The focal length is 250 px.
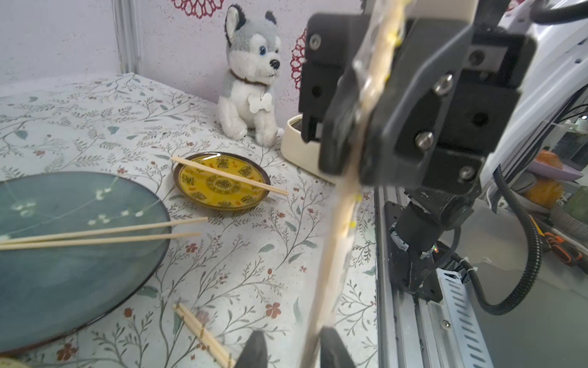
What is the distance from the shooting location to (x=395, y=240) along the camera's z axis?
391 millimetres

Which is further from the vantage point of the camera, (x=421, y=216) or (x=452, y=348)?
(x=421, y=216)

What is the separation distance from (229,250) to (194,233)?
0.168 feet

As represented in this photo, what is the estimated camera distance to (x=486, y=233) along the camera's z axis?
500 mm

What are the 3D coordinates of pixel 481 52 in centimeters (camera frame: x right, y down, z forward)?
(7.7, -5.0, 10.5)

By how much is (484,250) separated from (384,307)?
11.05 inches

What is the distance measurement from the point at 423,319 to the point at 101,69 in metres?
0.863

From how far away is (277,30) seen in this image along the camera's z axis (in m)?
0.501

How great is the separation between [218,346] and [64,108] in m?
0.540

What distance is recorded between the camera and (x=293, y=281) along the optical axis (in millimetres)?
302

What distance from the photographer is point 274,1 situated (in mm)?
598

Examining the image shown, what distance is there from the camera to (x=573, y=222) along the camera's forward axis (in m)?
0.551

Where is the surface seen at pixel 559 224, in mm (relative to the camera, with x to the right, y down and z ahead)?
(622, 89, 574)

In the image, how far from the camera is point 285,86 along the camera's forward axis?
0.674m

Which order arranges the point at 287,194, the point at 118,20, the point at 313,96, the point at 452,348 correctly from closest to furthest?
the point at 313,96 → the point at 452,348 → the point at 287,194 → the point at 118,20

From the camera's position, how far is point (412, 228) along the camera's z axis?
1.206 ft

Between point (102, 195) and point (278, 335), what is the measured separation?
27.0 centimetres

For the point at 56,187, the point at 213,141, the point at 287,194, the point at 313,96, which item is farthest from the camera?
the point at 213,141

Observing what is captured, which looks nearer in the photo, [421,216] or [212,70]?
[421,216]

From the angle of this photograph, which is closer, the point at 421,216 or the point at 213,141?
the point at 421,216

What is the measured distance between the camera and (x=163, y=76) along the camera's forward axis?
757 millimetres

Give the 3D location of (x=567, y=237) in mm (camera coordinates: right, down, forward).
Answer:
(598, 110, 534)

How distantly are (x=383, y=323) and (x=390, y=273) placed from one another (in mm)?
75
